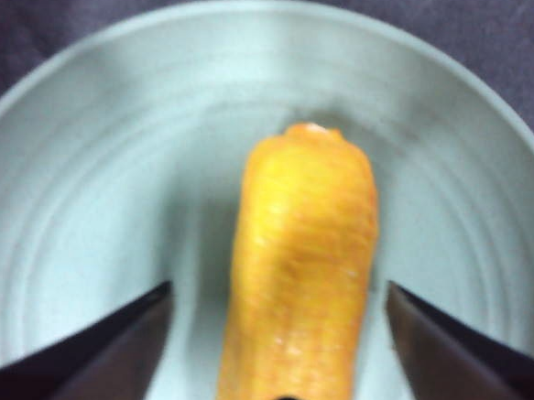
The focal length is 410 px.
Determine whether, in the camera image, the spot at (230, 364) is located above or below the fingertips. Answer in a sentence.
The spot at (230, 364) appears below the fingertips in the camera image.
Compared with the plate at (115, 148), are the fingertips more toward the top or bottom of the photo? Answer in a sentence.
The fingertips are nearer the bottom of the photo than the plate at (115, 148).
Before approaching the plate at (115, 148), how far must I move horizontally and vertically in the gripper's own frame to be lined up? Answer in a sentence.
The in-plane displacement from the gripper axis to the plate at (115, 148) amounts to 5.3 cm left and 4.3 cm up.
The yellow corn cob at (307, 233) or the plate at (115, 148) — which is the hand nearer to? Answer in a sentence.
Measured against the yellow corn cob at (307, 233) and the plate at (115, 148), the gripper tips sit closer to the yellow corn cob.
